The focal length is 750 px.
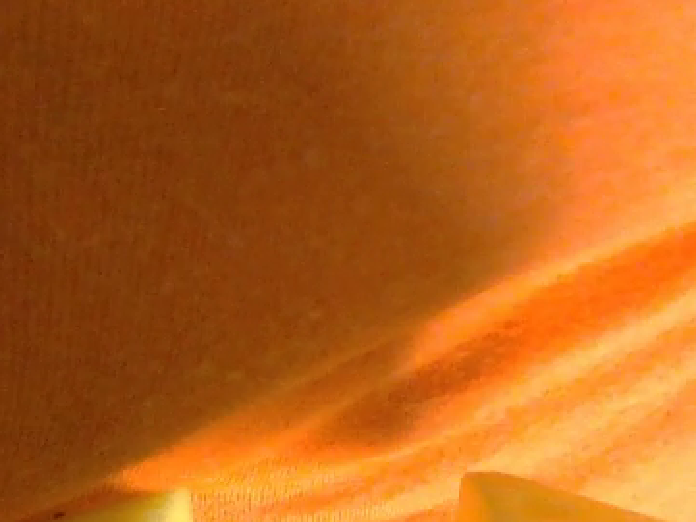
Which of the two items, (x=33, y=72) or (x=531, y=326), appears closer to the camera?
(x=33, y=72)

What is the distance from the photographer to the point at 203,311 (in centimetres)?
7.8

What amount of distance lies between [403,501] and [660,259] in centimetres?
6.7

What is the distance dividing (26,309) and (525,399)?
89 millimetres

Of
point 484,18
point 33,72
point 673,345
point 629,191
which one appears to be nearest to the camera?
point 33,72

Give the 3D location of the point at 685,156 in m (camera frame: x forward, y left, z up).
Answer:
(0.119, -0.052, 0.016)

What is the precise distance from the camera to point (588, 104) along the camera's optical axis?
9.9 centimetres

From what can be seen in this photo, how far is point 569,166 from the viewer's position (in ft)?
0.335

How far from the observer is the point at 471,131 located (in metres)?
0.090

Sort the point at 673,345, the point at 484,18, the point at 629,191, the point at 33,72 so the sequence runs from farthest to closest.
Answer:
the point at 673,345
the point at 629,191
the point at 484,18
the point at 33,72

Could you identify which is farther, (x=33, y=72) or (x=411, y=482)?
(x=411, y=482)

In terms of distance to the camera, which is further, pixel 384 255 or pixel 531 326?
pixel 531 326

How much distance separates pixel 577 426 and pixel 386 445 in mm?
54

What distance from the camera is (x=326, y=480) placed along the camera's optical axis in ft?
0.360

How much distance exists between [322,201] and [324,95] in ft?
0.039

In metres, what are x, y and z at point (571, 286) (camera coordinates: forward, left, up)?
(0.130, -0.038, -0.004)

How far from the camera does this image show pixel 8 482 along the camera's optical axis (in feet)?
0.242

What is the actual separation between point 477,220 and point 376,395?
29mm

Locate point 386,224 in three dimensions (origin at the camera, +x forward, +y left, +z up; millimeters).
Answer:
(88, -4, 4)

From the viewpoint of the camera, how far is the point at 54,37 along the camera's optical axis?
0.059 m

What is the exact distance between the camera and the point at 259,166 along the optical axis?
0.076 m

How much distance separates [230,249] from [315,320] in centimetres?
1.6

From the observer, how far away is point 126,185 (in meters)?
0.068
